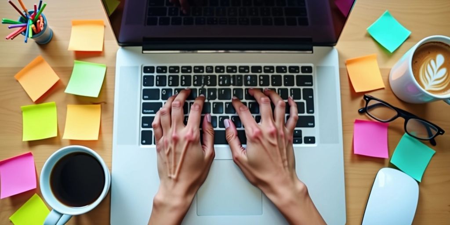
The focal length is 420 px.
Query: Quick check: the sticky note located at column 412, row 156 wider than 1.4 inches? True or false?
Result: true
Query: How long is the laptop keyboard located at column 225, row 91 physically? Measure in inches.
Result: 10.8
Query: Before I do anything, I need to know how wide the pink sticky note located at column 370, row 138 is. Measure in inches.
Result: 3.0
